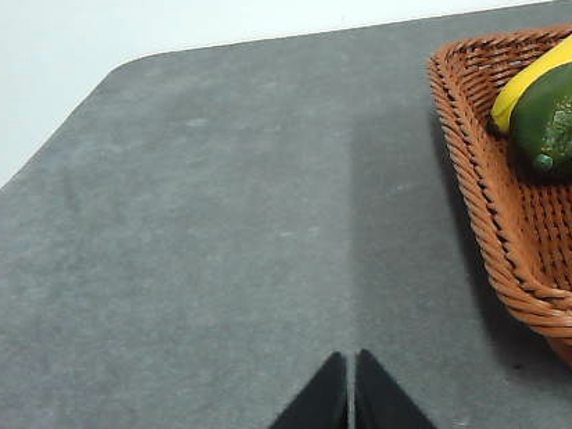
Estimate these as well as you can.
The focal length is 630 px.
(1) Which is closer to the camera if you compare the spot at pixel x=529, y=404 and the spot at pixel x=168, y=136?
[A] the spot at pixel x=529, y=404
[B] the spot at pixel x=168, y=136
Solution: [A]
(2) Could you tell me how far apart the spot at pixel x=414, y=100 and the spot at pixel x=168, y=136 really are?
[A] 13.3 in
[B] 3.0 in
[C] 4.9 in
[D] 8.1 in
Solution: [D]
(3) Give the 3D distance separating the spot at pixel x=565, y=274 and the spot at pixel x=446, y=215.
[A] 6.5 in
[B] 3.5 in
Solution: [B]
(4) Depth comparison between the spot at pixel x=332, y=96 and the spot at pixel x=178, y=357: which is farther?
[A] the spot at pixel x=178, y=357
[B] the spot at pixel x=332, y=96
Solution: [B]
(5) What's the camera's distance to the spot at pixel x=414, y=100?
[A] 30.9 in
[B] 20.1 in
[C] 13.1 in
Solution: [B]
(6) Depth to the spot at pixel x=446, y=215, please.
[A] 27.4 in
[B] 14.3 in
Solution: [B]
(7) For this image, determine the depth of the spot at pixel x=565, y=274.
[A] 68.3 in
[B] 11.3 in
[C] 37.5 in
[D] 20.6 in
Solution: [B]
